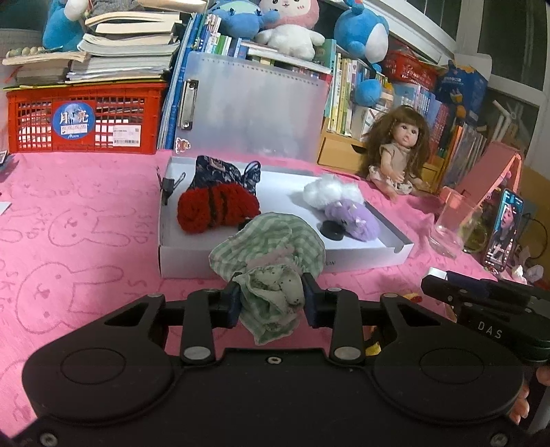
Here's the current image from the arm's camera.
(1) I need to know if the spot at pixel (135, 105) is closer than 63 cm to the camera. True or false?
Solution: true
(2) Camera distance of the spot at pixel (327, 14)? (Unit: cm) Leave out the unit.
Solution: 60.8
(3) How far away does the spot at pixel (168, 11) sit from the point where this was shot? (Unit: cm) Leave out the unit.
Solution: 36.5
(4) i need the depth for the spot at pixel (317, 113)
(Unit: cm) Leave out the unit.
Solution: 55.3
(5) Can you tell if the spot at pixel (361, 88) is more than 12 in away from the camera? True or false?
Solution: true
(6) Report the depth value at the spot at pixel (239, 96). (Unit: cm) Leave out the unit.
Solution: 48.1
